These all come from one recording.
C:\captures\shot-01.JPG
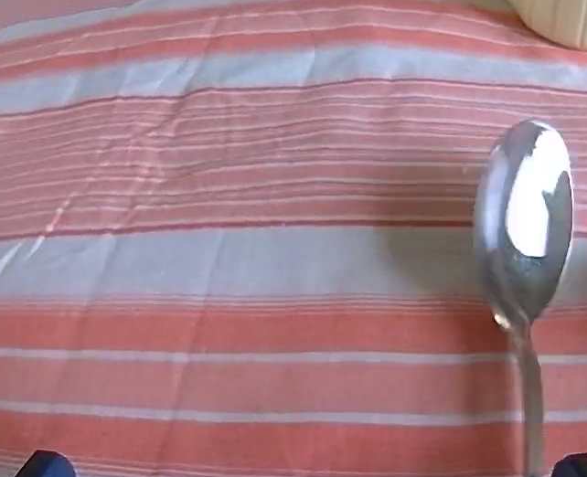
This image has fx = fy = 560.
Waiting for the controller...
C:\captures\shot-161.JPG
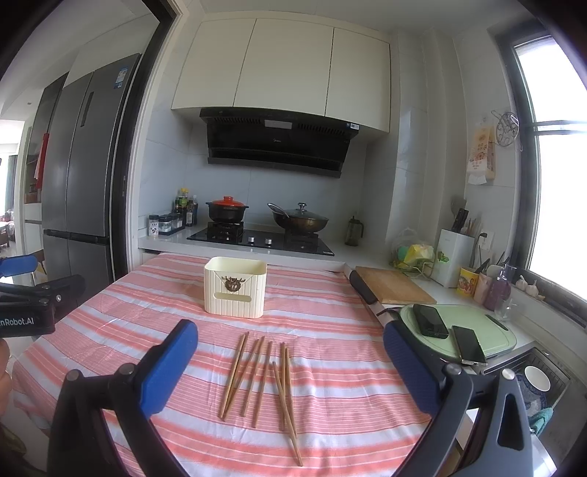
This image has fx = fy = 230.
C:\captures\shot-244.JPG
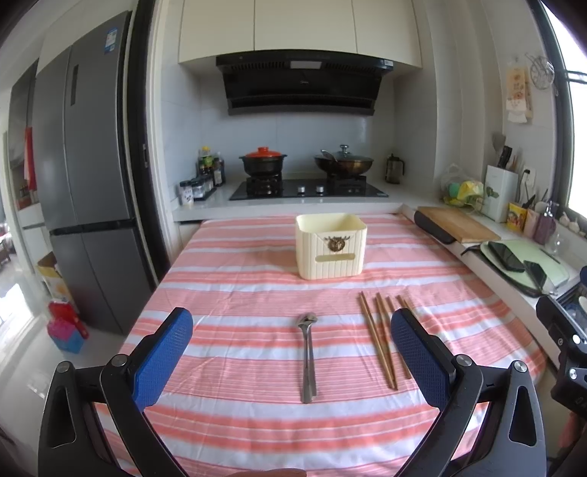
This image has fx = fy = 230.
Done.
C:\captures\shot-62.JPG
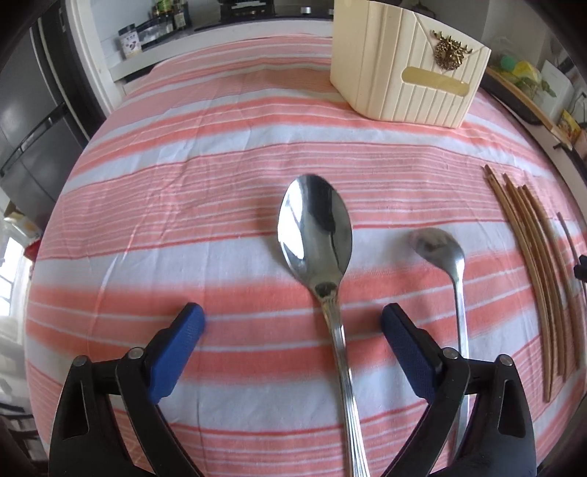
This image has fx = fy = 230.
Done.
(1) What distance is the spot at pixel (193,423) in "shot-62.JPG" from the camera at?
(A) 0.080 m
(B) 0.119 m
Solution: (A)
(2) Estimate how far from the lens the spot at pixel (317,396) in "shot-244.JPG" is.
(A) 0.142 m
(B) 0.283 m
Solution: (B)
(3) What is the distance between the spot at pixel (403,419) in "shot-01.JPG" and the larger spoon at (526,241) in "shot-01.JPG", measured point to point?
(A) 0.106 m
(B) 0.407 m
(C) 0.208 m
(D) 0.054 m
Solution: (D)
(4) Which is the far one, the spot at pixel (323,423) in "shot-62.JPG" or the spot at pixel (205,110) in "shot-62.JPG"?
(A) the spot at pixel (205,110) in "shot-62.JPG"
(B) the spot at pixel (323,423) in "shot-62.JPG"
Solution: (A)
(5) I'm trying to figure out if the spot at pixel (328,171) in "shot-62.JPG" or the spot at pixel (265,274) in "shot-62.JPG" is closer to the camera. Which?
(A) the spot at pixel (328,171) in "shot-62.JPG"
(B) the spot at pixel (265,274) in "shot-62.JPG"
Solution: (B)
